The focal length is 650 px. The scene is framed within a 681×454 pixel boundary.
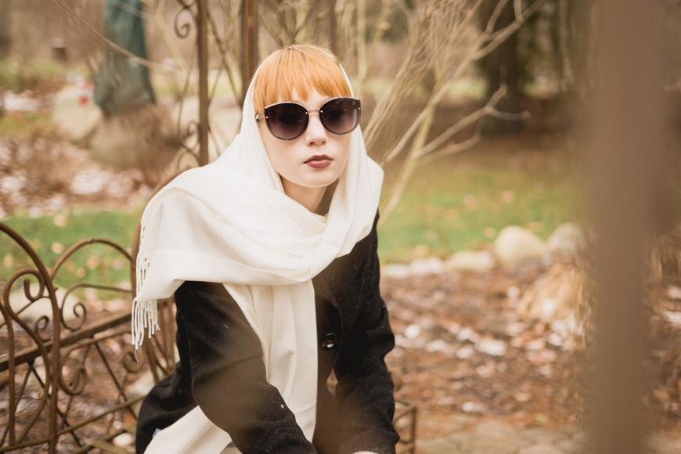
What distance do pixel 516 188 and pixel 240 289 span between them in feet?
28.5

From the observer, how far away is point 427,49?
2.89m

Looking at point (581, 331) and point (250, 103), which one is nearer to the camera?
point (581, 331)

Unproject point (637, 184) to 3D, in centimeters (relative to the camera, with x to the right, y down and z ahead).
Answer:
(20, -3, 44)

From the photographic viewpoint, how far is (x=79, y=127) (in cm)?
1030

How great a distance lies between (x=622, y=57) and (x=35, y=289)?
5.68m

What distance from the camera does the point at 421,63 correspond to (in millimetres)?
2885

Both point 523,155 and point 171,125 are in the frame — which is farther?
point 523,155

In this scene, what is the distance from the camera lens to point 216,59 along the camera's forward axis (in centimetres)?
793

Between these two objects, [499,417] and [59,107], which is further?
[59,107]

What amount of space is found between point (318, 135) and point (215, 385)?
68 centimetres

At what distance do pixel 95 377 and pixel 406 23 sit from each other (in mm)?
2714

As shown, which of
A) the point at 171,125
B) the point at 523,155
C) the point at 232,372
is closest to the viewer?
the point at 232,372

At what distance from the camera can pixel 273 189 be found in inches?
66.0

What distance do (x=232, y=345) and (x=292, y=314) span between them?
7.1 inches

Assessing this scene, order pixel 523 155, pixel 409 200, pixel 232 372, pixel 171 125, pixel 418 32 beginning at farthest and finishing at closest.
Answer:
pixel 523 155
pixel 409 200
pixel 171 125
pixel 418 32
pixel 232 372

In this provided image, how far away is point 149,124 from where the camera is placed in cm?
715

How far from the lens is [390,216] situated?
8281 millimetres

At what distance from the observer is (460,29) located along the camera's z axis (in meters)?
2.93

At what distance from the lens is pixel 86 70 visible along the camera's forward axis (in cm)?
1152

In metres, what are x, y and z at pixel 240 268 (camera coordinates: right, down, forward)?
(-0.25, 0.10, 1.61)

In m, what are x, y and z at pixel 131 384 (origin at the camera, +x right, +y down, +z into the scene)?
(-1.24, 0.94, 3.86)

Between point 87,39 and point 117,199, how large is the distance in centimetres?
443
